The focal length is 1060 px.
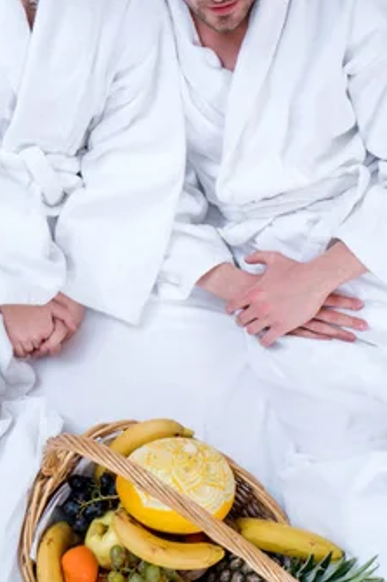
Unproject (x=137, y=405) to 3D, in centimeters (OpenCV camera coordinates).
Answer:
(-10, 20, 182)

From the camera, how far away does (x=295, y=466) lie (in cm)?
166

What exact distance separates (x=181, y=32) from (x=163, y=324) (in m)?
0.53

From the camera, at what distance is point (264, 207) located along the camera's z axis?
1.96 m

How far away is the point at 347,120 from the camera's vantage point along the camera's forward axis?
186 centimetres

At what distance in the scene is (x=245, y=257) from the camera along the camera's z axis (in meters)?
1.96

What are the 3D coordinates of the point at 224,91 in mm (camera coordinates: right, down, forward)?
(56, -355, 1872)

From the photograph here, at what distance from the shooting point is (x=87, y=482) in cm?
163

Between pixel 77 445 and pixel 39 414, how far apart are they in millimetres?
298

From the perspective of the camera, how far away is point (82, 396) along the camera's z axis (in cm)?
184

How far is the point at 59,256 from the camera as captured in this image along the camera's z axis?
1.90 meters

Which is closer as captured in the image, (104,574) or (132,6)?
(104,574)

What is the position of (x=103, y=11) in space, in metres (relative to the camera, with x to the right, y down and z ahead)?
(-0.16, -0.49, 1.84)

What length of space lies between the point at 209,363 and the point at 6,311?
37 centimetres

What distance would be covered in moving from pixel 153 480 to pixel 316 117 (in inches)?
30.9

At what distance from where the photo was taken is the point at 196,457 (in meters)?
1.51

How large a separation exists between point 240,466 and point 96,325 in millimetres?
424

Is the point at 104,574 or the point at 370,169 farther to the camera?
the point at 370,169

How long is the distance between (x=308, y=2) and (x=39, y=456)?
35.1 inches

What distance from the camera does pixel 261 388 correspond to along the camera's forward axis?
1.86 metres
